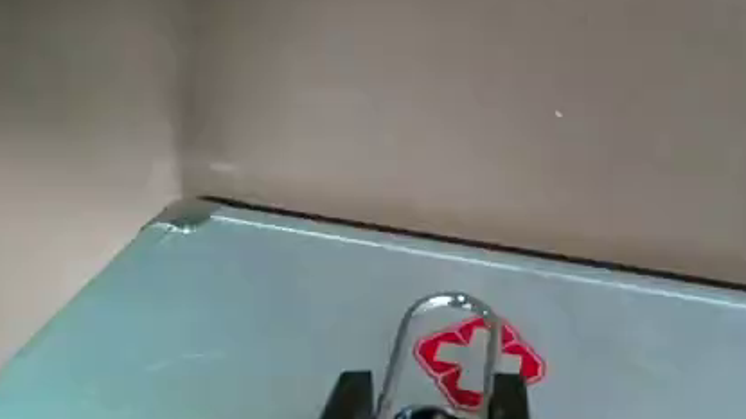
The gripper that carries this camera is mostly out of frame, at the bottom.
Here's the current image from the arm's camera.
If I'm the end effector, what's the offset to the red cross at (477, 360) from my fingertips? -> Approximately 0.9 cm right, 0.1 cm up and 2.8 cm forward.
